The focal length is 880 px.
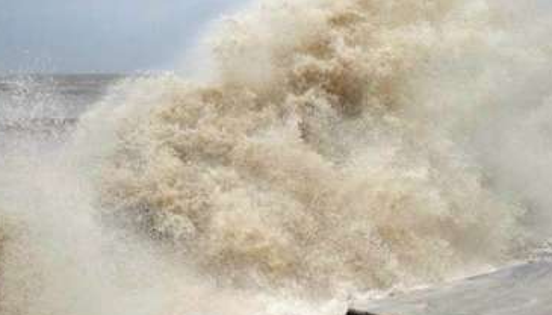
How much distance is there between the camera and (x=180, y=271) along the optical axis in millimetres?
6925

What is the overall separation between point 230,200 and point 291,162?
83cm

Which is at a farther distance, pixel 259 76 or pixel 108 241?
pixel 259 76

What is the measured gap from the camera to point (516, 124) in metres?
11.3

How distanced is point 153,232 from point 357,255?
5.74 feet

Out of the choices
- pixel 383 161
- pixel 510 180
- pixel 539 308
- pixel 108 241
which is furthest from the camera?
pixel 510 180

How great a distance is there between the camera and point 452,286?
3.65m

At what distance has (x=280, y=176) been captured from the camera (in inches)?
320

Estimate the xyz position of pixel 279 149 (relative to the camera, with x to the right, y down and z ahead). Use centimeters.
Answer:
(3, -8, 835)

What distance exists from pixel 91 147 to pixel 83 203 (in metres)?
1.50

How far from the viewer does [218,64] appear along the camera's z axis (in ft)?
30.7

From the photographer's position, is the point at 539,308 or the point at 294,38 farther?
the point at 294,38

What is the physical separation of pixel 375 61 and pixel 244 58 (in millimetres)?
1424

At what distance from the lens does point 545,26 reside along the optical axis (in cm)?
1344

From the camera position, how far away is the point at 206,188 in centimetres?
786

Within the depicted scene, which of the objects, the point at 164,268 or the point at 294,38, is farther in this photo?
the point at 294,38

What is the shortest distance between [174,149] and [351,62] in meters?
2.24

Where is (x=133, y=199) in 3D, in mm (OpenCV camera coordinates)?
(-1285, 376, 7928)

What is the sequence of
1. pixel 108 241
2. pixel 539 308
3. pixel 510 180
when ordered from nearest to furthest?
pixel 539 308, pixel 108 241, pixel 510 180

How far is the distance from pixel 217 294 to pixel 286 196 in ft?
5.40

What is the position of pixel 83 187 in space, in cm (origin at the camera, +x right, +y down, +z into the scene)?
(-175, 27, 801)

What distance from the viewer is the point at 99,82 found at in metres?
31.0

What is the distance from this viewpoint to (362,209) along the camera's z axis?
7.86 m
